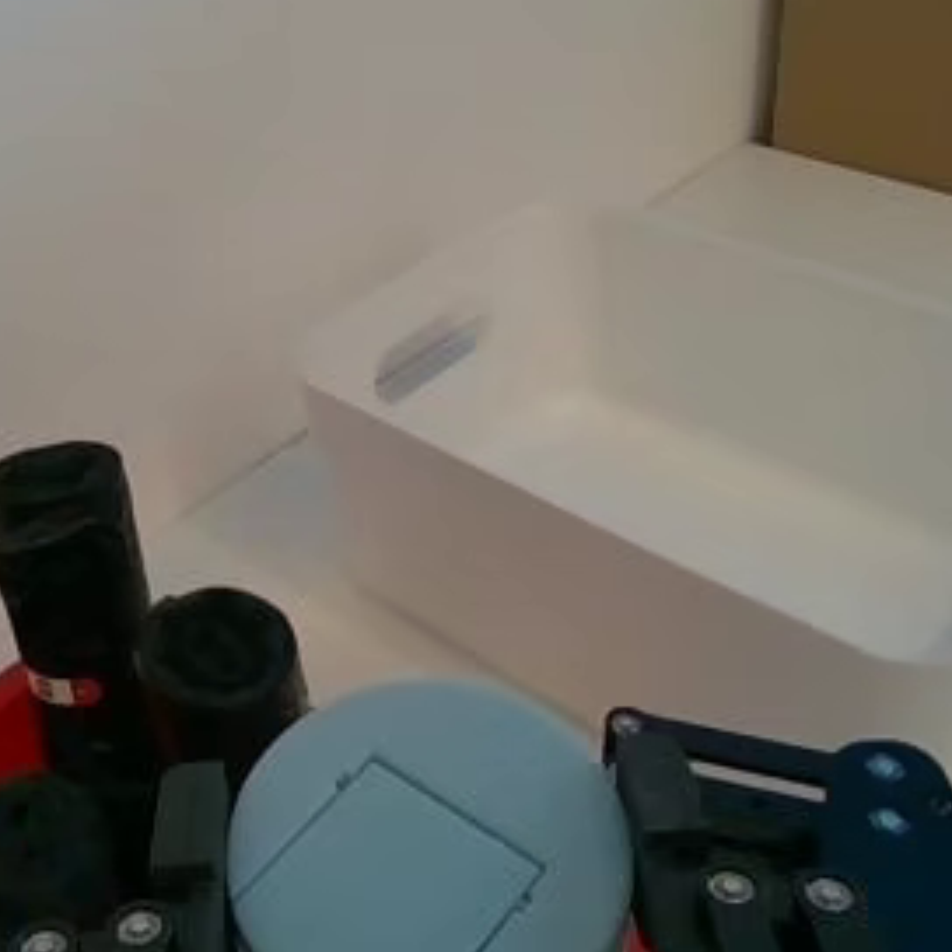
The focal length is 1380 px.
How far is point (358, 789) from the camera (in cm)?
16.9
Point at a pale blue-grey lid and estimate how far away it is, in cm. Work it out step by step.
Location: (432, 901)
Endpoints: (231, 906), (631, 864)
Apparent span = √((631 - 231)² + (906 - 864)²) = 402 px
Real span ≈ 4.8 cm
Distance = focal length × real span / apparent span = 1380 × 4.8 / 402 = 16.5 cm
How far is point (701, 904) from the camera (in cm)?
15.7
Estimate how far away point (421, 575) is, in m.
0.556
